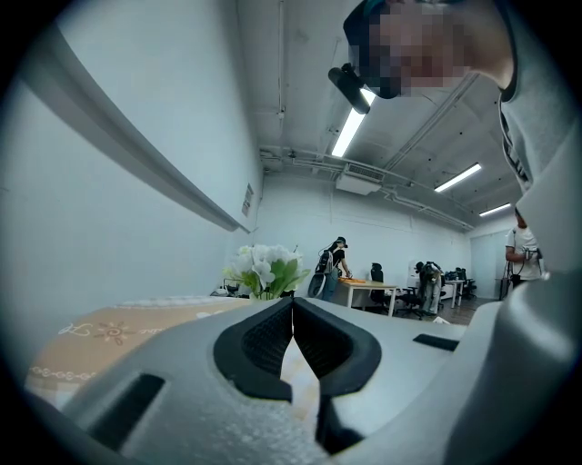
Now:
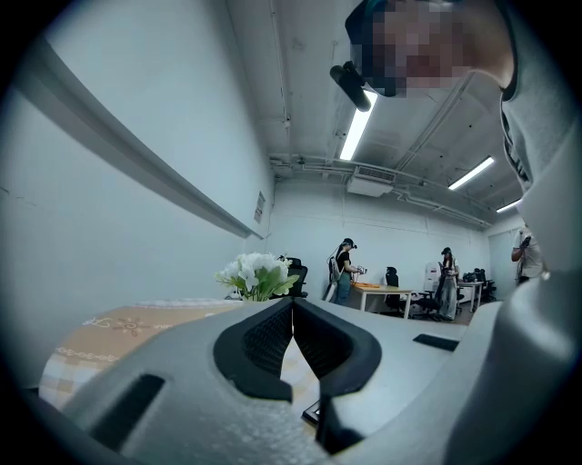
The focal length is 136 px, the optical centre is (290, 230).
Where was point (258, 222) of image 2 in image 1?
[246, 216]
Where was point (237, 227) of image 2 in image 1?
[225, 220]
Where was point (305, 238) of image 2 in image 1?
[292, 233]
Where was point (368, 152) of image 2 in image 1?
[360, 150]
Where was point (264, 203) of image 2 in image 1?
[252, 196]
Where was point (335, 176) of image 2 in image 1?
[324, 172]
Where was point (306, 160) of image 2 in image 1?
[297, 154]
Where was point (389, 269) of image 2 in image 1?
[374, 265]
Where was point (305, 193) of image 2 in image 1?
[293, 188]
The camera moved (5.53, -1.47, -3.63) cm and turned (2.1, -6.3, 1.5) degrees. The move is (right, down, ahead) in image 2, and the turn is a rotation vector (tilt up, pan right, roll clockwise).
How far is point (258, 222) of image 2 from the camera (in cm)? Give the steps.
Same point in image 1: (246, 216)
Lens distortion: small
Corrected for the turn = (246, 216) rotated by (-2.1, 6.3, -1.5) degrees = (262, 222)
Shift in x = 262 − 258 = 4 px, too small to triangulate
Depth ≈ 256.7 cm
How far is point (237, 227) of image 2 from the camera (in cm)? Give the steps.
Same point in image 1: (225, 220)
Lens distortion: small
Corrected for the turn = (225, 220) rotated by (-2.1, 6.3, -1.5) degrees = (242, 227)
Shift in x = 242 − 237 = 5 px, too small to triangulate
Depth ≈ 206.7 cm
